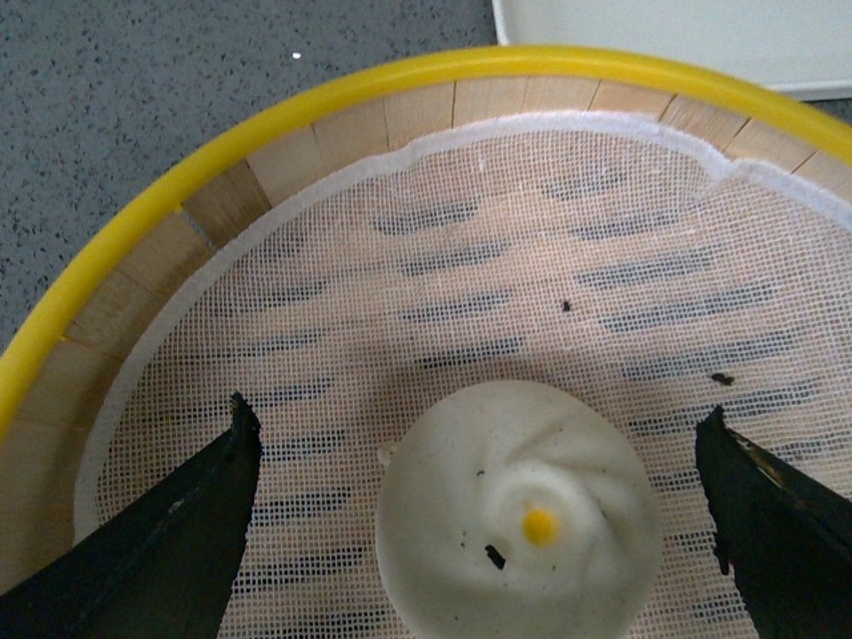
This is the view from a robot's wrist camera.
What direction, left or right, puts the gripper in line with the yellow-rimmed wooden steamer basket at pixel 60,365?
left

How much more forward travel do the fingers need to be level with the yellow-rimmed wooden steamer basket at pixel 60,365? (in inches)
0.4 in

